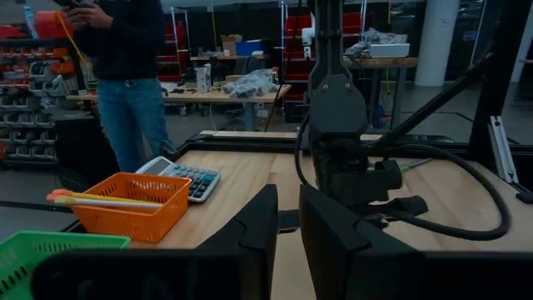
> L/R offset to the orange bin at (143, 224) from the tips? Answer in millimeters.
Estimate: 186 mm to the left.
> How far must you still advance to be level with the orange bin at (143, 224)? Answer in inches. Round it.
Close to 9 in.
